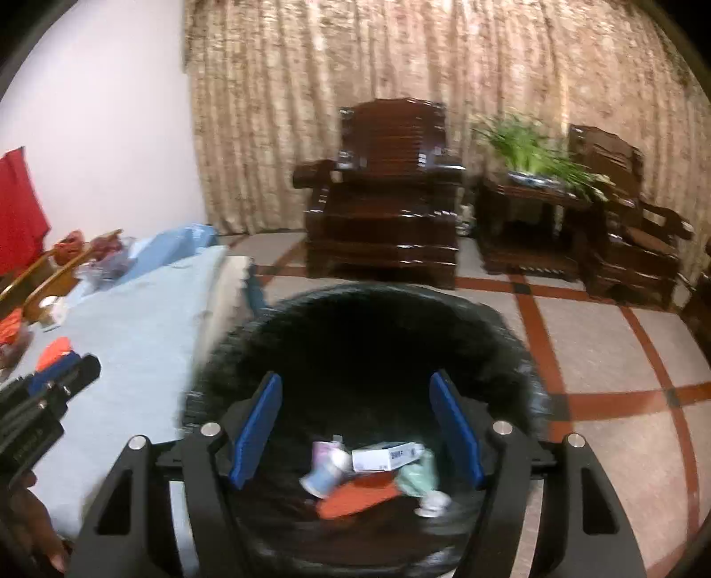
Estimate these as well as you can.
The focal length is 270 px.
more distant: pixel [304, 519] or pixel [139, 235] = Pixel [139, 235]
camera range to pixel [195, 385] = 240 mm
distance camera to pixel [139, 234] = 1663 mm
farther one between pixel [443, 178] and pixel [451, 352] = Pixel [443, 178]
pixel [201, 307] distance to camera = 383 mm
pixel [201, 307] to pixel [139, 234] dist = 2076 mm
